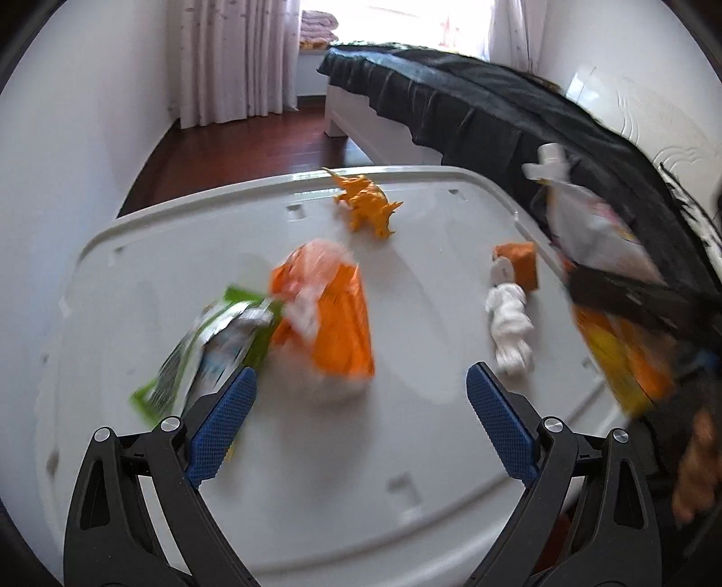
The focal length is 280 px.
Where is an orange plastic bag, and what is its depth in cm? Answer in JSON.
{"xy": [324, 323], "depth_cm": 16.1}
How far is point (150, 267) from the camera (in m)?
0.23
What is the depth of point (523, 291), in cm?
24.3
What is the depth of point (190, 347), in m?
0.15
